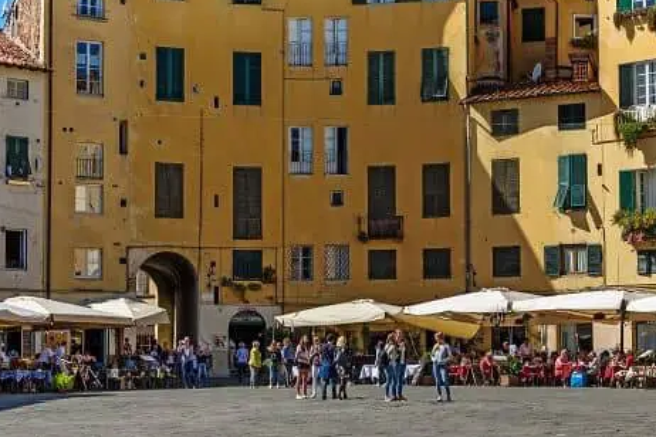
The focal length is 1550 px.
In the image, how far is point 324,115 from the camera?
5503 centimetres

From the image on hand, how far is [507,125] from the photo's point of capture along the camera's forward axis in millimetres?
52901

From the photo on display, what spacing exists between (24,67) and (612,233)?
65.6 ft

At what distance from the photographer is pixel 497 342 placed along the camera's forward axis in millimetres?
52142

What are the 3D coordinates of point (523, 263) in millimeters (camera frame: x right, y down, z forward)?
(6548, 1499, 51823)

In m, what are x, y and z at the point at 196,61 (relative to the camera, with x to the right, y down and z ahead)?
(-4.60, -5.51, 54.86)

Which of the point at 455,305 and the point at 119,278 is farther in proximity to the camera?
the point at 119,278

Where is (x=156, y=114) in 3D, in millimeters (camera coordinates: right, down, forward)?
(-5896, -3601, 53992)

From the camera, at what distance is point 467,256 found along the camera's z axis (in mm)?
52819

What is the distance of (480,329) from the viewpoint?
168 feet

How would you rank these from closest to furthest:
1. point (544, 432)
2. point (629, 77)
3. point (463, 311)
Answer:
point (544, 432) → point (463, 311) → point (629, 77)

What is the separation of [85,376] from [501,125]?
1737 cm

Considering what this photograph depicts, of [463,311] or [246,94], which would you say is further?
[246,94]

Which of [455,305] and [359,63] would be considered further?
[359,63]

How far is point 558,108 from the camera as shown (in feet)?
170

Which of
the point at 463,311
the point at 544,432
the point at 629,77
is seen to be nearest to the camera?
the point at 544,432

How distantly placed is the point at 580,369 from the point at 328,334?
12.2 m

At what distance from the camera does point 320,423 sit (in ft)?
82.5

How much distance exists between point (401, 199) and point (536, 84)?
6147mm

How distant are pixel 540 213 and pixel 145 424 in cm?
2819

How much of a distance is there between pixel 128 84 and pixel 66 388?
46.7 ft

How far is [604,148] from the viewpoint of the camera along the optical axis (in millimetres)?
50683

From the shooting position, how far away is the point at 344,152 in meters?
54.9
